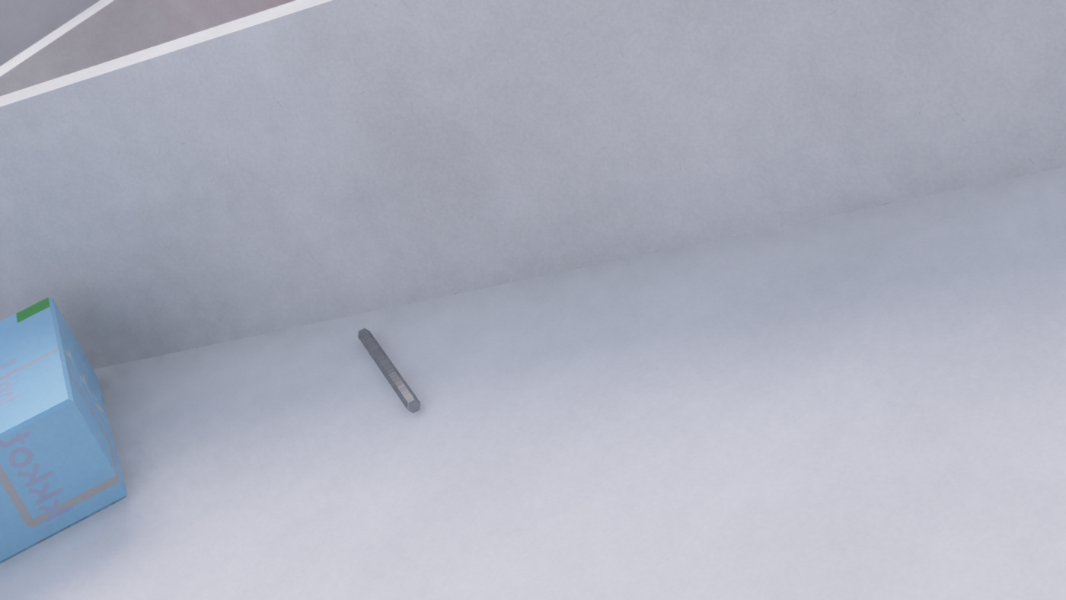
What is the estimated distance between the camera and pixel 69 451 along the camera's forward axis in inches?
14.65

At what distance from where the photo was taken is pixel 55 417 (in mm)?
369

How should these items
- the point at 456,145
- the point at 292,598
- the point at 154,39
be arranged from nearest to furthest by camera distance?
1. the point at 292,598
2. the point at 456,145
3. the point at 154,39

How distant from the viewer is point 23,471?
370 millimetres

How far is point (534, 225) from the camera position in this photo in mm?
391

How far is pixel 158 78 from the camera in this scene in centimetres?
40.8

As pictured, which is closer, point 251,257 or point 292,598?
point 292,598

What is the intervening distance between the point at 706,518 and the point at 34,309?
0.228 metres

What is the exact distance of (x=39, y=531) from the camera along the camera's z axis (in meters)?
0.375

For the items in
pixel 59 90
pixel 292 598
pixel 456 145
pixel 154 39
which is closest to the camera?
pixel 292 598

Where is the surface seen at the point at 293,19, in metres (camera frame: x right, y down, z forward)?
(-0.053, -0.062, 0.387)

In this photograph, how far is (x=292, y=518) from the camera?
33.8 cm

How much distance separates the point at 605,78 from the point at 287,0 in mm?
259

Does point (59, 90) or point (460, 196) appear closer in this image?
point (460, 196)

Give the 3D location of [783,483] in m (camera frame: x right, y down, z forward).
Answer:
(0.040, 0.029, 0.278)

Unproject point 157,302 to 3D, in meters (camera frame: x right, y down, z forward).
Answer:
(-0.096, 0.001, 0.445)

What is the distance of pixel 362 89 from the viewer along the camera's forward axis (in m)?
0.389

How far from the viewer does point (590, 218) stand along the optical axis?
38.5 centimetres

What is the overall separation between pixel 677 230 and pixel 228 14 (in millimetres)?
243

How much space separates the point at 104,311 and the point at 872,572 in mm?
264

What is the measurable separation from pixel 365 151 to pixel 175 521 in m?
0.096

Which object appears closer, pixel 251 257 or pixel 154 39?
pixel 251 257

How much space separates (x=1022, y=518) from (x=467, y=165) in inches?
7.02
